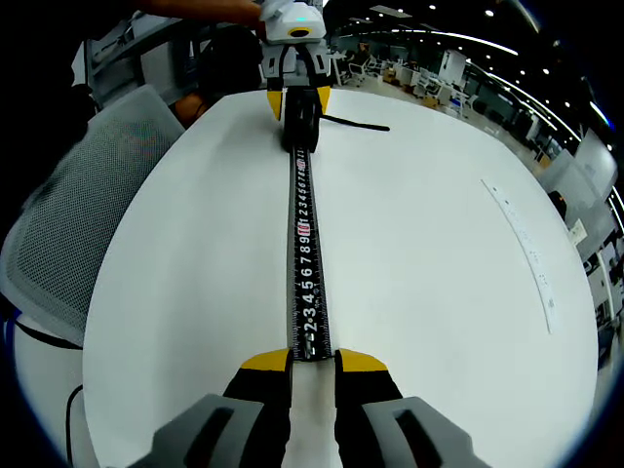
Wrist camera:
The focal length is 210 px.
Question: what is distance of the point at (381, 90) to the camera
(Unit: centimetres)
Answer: Around 309.6cm.

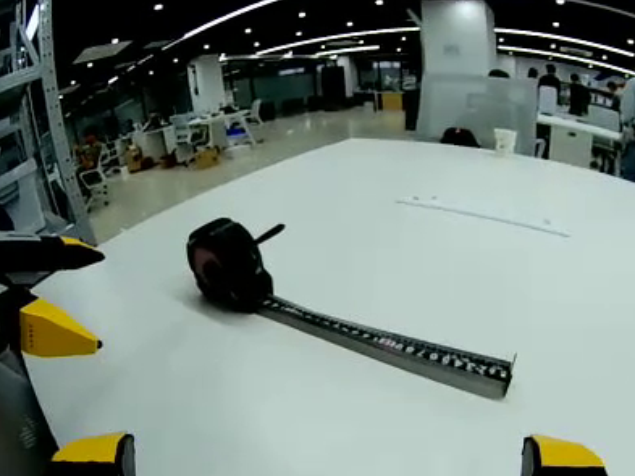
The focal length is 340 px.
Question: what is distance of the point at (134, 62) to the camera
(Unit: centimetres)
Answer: Around 503.4cm.

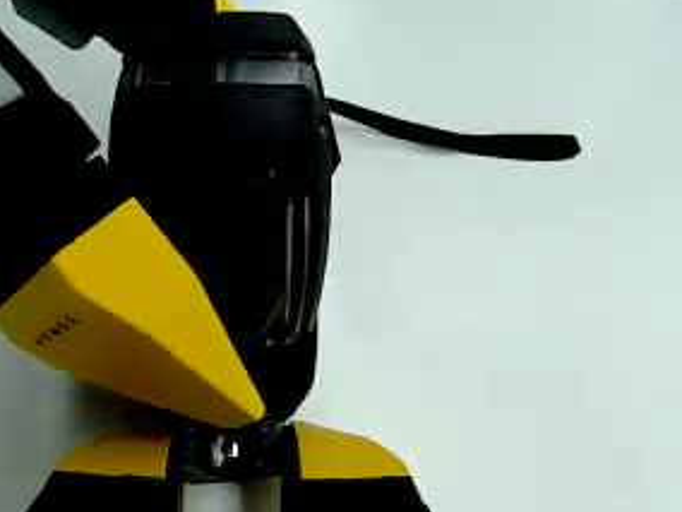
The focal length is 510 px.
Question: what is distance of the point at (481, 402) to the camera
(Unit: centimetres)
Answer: Around 15.4cm.

